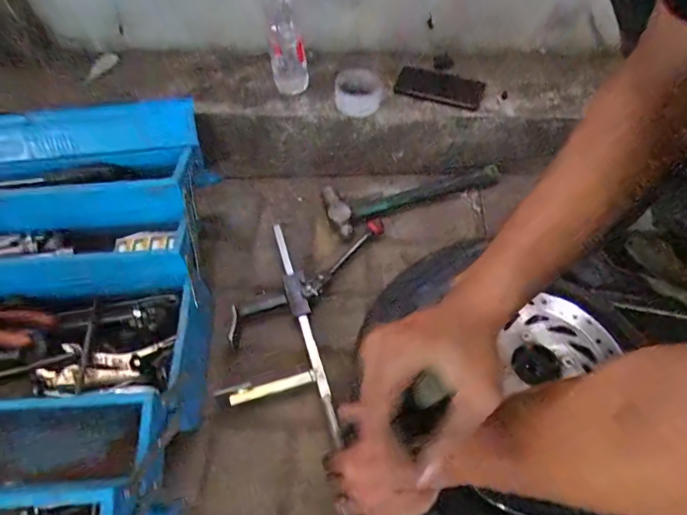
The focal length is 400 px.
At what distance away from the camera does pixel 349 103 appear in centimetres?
67.2

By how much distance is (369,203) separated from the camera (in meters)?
0.75

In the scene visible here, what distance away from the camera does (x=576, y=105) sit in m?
0.74

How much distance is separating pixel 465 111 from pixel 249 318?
52.1 cm

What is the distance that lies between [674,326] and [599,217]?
33.4 cm

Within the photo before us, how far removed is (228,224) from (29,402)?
36.8cm

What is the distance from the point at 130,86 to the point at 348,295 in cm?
60.2

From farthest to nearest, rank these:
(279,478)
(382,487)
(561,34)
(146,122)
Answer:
(561,34)
(146,122)
(279,478)
(382,487)

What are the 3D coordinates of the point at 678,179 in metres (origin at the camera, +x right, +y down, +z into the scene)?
(0.438, -0.102, 0.529)

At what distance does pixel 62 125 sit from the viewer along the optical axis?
61.5 cm

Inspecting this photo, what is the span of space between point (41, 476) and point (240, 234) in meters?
0.42

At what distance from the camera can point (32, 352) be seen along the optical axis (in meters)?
0.53

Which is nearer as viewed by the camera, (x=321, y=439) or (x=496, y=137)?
(x=321, y=439)

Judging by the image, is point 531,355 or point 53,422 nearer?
point 53,422

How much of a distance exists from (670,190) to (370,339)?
50.1 cm

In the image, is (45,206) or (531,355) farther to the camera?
(45,206)

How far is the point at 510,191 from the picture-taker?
76.7 centimetres

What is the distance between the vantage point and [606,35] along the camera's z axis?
2.390 ft

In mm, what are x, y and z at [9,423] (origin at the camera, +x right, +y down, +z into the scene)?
(-372, 185, 451)

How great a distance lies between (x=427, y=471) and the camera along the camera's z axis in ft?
0.83

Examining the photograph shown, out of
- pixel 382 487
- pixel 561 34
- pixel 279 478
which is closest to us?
pixel 382 487

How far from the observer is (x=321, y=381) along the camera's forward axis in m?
0.58

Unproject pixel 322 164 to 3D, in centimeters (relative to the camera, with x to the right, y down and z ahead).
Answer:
(-3.9, -17.4, 75.6)
